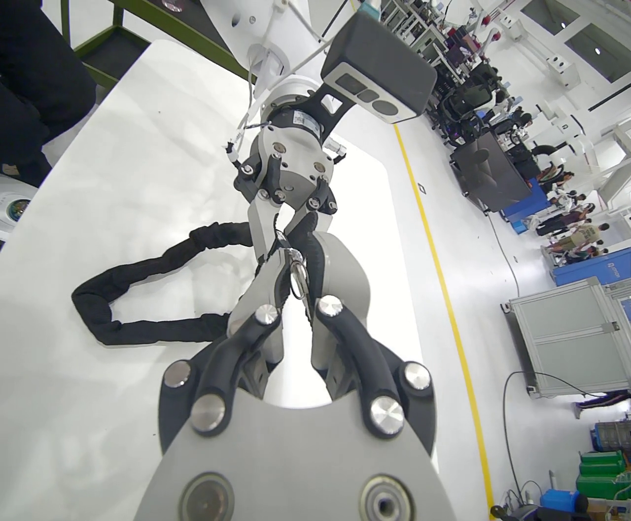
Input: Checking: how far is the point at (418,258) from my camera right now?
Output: Roughly 181.0 cm from the viewpoint.
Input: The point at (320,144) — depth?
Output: The point at (320,144) sits about 23.1 cm away.
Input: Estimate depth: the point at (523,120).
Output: The point at (523,120) sits about 281.6 cm away.
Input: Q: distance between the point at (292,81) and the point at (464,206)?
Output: Just about 335.4 cm.
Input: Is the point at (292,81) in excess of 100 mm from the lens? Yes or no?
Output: Yes.
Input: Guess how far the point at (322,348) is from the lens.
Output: That's 8.8 cm.
